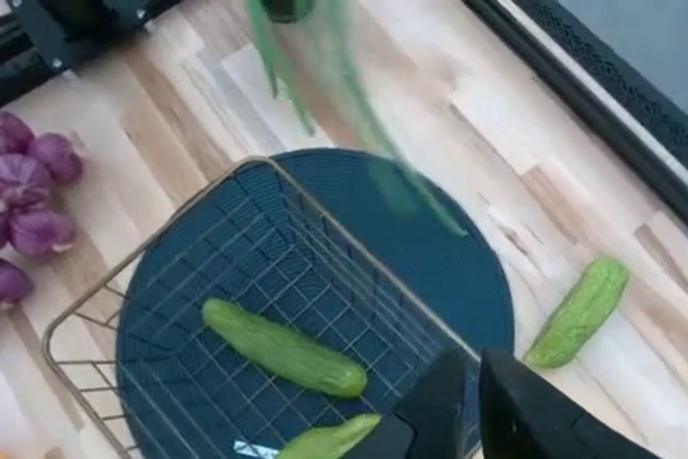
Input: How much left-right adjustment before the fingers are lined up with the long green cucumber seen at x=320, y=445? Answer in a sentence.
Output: The sideways correction needed to align the end effector with the long green cucumber seen at x=320, y=445 is 9.3 centimeters to the left.
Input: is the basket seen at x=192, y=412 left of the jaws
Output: Yes.
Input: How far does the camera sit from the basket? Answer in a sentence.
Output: Judging by eye, the basket is 46.7 centimeters from the camera.
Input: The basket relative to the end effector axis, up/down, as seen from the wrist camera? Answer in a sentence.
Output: The vertical component of the basket's offset from the gripper axis, in the wrist image, is 22.2 centimeters down.
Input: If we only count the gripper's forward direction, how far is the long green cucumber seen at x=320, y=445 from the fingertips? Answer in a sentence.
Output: Ignoring sideways offset, the long green cucumber seen at x=320, y=445 is ahead of the fingertips along the approach axis by 24.2 centimeters.
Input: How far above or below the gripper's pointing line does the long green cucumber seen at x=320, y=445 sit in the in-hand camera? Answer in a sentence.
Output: On the wrist cam picture, the long green cucumber seen at x=320, y=445 is away from where the fingers aim, vertically, by 21.2 centimeters down.
